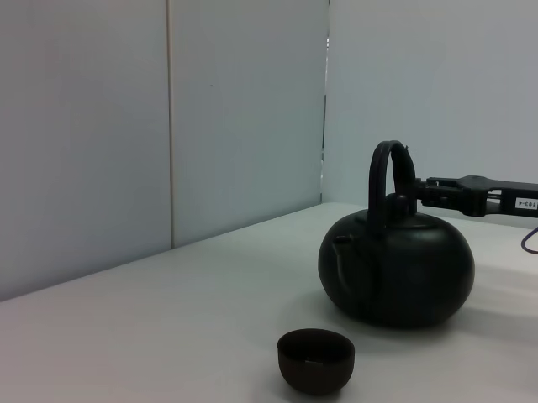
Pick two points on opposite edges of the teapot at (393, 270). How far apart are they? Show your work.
Actual span ≈ 13.4 cm
Edge pixels: (364, 322), (441, 189)
Apparent span = √((441 - 364)² + (322 - 189)²) = 154 px
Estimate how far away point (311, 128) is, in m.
0.92
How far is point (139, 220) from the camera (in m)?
0.61
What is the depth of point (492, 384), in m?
0.35
